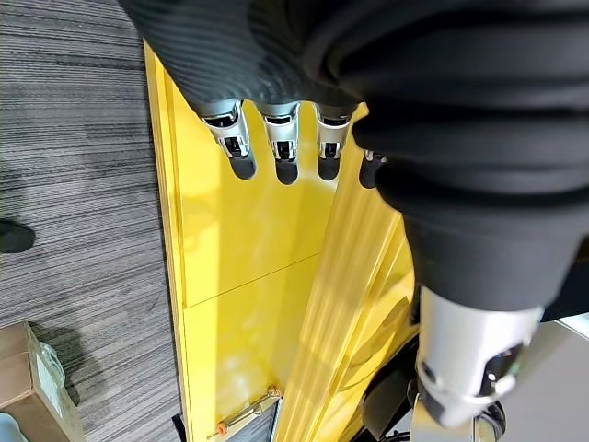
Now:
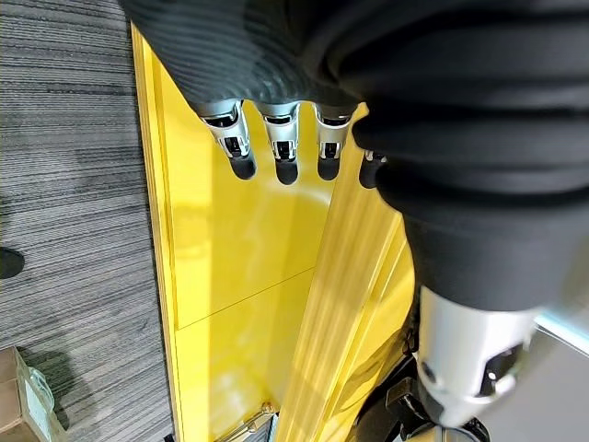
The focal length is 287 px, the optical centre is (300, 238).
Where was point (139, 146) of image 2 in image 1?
[148, 124]
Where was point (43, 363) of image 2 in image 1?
[54, 339]
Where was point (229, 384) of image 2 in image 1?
[235, 367]
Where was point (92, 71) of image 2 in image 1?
[100, 43]
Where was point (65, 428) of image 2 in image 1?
[76, 404]
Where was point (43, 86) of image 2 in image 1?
[52, 57]
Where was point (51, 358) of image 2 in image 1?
[62, 334]
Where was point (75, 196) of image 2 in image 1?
[85, 172]
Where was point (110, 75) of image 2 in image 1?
[119, 48]
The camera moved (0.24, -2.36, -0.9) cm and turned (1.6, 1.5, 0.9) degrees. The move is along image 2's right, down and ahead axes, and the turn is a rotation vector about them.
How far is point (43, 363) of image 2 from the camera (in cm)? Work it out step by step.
Match in image 1: (54, 339)
Lens distortion: small
With the camera's turn undone = (54, 339) rotated by (-1.6, -1.5, -0.9) degrees = (40, 355)
Disparity in y = 355 - 363 = -8 px, too small to triangulate
Estimated depth ≈ 66.7 cm
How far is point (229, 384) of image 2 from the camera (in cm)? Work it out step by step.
Match in image 1: (235, 367)
Lens distortion: small
With the camera's turn undone = (235, 367) rotated by (-1.6, -1.5, -0.9) degrees = (228, 379)
Disparity in y = 379 - 384 = -5 px, too small to triangulate
Estimated depth ≈ 90.7 cm
